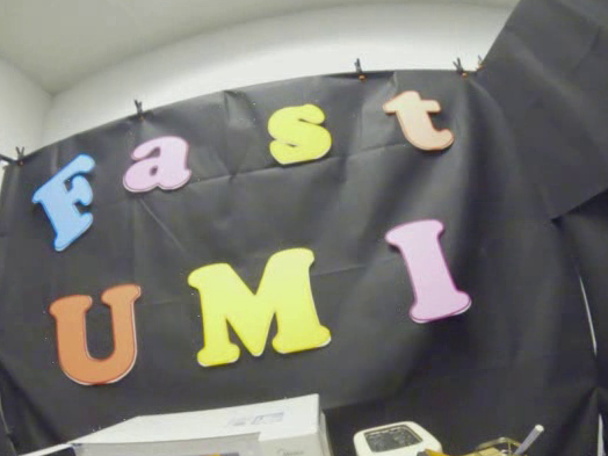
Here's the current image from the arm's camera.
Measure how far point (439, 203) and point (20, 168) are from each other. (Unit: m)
1.38 m
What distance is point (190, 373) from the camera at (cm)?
87 cm
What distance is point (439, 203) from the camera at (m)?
1.02 m
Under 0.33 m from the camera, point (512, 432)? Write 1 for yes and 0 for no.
0
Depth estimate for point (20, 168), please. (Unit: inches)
40 in
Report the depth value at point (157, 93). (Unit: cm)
160 cm
